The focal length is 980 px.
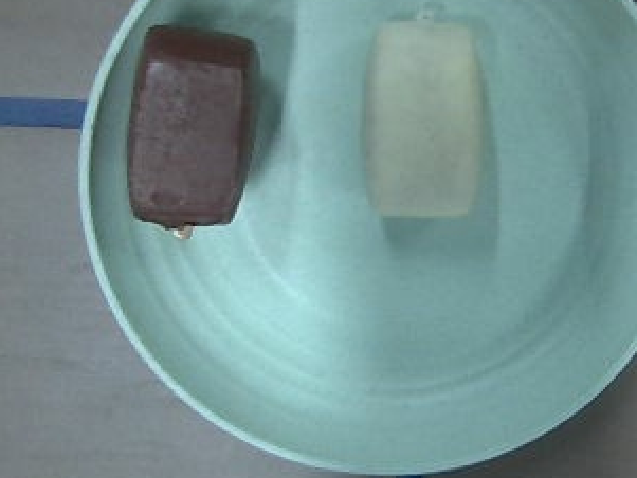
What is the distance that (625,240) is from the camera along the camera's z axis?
1.077 ft

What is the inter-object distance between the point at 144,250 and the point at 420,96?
107 mm

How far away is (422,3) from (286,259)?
101 millimetres

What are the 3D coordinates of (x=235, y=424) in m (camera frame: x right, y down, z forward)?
(-0.028, 0.064, 0.348)

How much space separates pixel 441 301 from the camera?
1.142 ft

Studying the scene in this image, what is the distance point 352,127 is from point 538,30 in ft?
0.23

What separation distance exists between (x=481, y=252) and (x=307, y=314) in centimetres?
6.6

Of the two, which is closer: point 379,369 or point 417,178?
point 417,178

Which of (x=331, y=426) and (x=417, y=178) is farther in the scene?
(x=331, y=426)

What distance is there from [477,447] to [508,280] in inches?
2.38

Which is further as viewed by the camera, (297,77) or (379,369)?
(379,369)

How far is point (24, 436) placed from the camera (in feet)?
1.25

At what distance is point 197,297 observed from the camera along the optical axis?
35.1cm

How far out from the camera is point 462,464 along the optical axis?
342 mm

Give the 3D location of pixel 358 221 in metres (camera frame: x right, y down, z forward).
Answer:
(0.014, -0.006, 0.343)

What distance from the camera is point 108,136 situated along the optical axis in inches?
12.89

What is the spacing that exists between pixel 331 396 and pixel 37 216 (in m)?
0.12

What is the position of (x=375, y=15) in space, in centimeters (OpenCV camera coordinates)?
(1.9, -7.5, 32.5)

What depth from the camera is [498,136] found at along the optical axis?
1.078 ft

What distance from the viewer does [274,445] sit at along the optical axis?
0.35 m

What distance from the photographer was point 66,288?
1.193 feet
